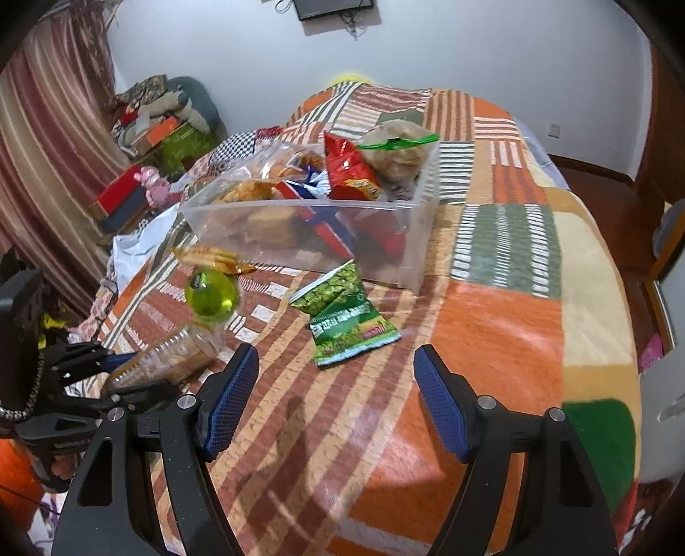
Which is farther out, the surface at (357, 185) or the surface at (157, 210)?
surface at (157, 210)

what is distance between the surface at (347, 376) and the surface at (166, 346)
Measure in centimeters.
13.1

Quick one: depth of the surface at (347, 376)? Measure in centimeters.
15.7

